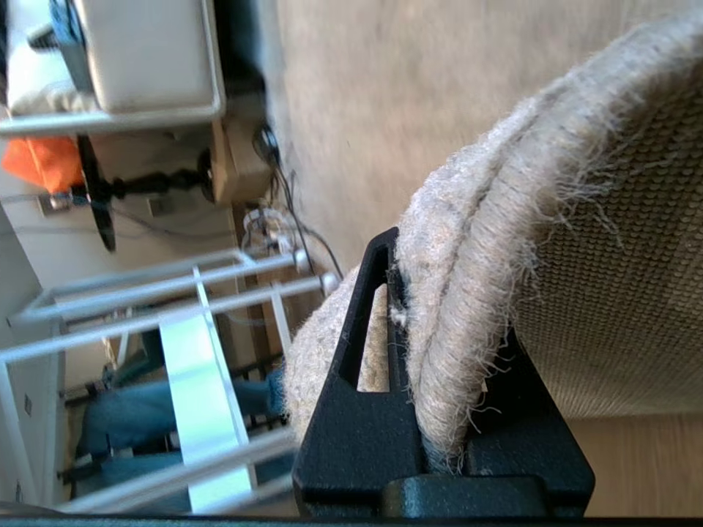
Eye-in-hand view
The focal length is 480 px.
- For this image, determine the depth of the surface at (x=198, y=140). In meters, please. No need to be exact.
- It's about 1.89 m away.
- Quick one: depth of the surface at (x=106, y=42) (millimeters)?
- Looks like 1191 mm.
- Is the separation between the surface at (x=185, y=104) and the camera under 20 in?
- No
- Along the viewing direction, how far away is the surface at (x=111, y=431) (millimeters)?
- The surface at (x=111, y=431) sits about 1380 mm away.
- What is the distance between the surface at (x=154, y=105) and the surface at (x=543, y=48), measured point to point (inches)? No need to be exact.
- About 44 in apart.
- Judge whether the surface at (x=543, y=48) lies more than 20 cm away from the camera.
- Yes
